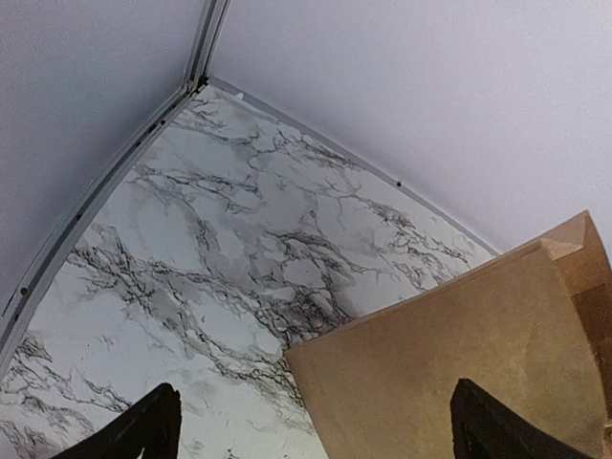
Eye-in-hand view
Which is nearer to the camera, would you say: the spot at pixel [440, 211] or the spot at pixel [241, 36]? Reply in plain English. Answer: Looks like the spot at pixel [241, 36].
Find the depth of the spot at pixel [34, 273]. Reply in plain English. Answer: Close to 27.0 centimetres.
Is the spot at pixel [296, 169] or the spot at pixel [470, 192] the nearer one? Reply in plain English. Answer: Should be the spot at pixel [296, 169].
At what distance from the camera does the spot at pixel [328, 321] appear? Reply in plain English. Answer: Its depth is about 39.9 centimetres.
Please report the distance between the lens and the spot at pixel [157, 301]. Reply in plain English. Answer: The camera is 31.8 centimetres from the spot at pixel [157, 301].
